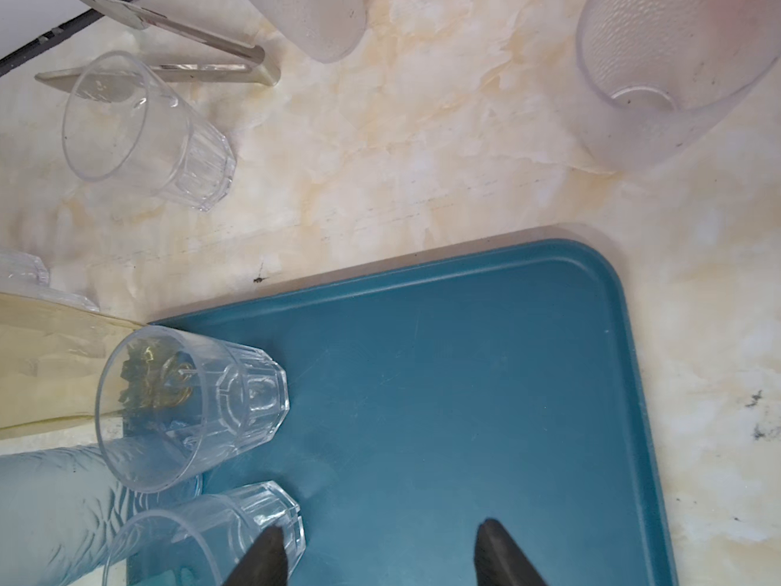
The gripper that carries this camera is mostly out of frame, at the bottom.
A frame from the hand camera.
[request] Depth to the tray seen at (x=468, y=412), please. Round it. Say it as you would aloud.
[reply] twenty-five centimetres
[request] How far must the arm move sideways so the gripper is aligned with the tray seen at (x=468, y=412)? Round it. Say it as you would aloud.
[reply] right: five centimetres
